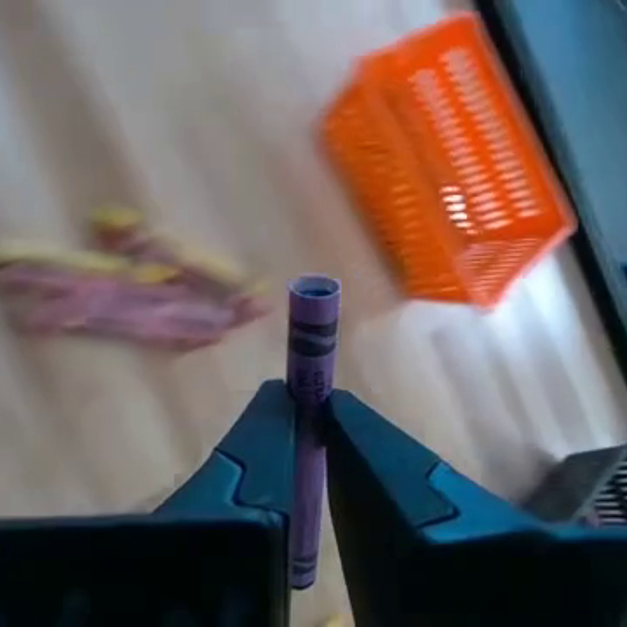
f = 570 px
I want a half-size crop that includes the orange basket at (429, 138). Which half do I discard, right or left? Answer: left
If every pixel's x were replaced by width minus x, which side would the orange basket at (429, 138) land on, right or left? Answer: left
